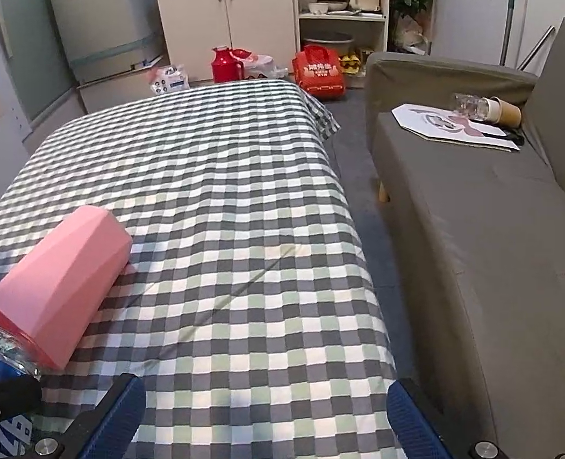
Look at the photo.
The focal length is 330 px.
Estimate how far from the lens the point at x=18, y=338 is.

125 mm.

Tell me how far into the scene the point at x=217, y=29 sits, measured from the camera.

1520 mm.

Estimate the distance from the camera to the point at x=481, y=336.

382 mm.

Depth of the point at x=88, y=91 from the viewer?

1608 mm.

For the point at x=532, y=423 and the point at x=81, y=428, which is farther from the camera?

The point at x=532, y=423.

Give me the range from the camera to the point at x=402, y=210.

682 mm.

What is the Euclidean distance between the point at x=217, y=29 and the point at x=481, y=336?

1776 mm.

